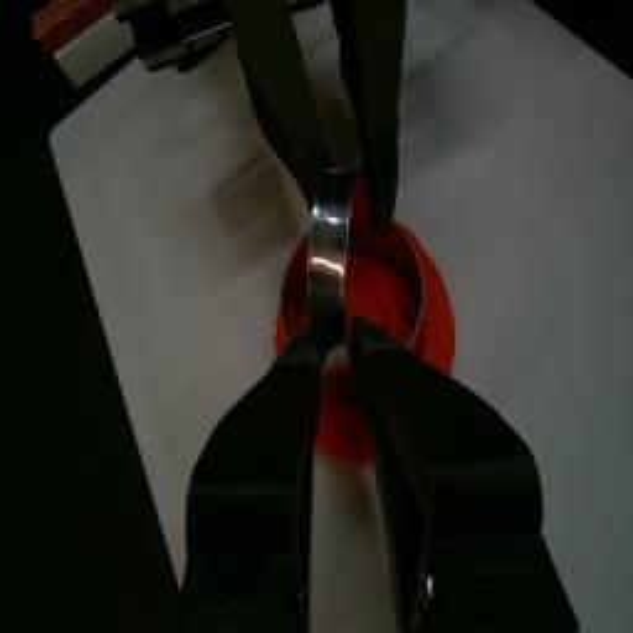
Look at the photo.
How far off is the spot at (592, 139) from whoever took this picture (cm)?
17 cm
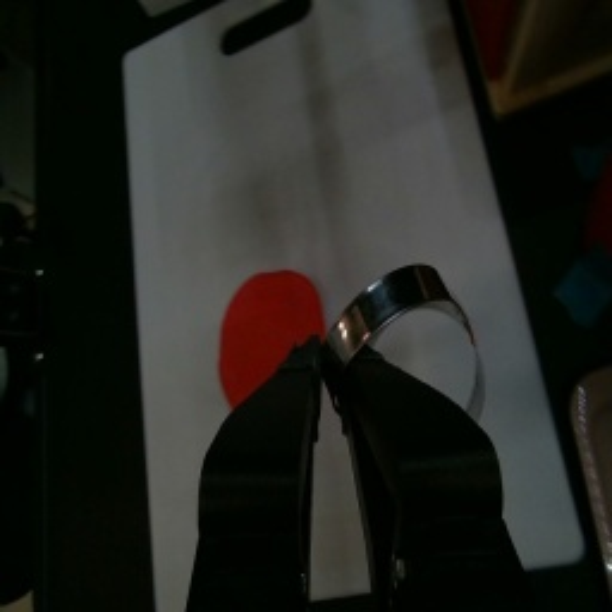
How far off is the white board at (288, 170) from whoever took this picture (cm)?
28 cm
